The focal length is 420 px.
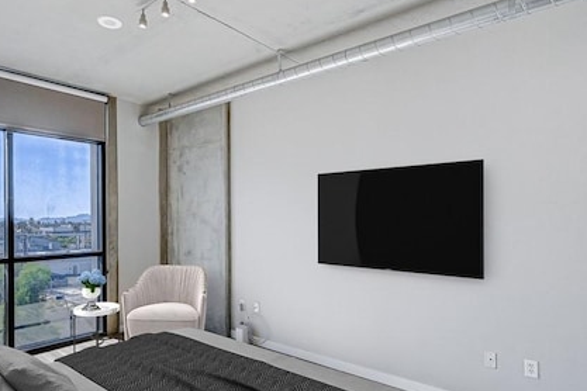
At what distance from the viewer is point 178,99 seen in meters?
4.98

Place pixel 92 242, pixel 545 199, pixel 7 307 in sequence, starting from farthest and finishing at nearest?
pixel 92 242
pixel 7 307
pixel 545 199

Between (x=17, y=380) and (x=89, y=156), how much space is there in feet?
12.1

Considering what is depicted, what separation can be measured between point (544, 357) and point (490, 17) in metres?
2.13

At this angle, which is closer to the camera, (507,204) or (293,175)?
(507,204)

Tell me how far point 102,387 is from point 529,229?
2.72 metres

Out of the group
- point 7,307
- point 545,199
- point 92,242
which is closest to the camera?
point 545,199

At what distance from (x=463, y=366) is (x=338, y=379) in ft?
4.81

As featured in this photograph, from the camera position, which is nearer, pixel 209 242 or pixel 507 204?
pixel 507 204

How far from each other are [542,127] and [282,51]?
209 cm

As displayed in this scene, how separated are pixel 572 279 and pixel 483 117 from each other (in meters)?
1.19

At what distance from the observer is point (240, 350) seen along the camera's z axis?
240 cm

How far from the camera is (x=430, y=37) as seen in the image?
287 centimetres

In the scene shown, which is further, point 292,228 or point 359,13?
point 292,228

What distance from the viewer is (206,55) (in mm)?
3807

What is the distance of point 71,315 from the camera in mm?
4296

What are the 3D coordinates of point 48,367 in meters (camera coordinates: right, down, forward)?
(-1.07, 0.75, 1.68)

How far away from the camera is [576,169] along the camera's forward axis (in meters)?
2.75

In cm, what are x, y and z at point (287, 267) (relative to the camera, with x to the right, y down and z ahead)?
(-7, 72, 411)

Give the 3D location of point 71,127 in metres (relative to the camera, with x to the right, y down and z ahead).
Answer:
(-2.44, -0.74, 4.42)

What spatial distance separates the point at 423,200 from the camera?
128 inches

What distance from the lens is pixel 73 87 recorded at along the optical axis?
445 centimetres

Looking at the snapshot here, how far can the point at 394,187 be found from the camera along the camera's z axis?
341 cm
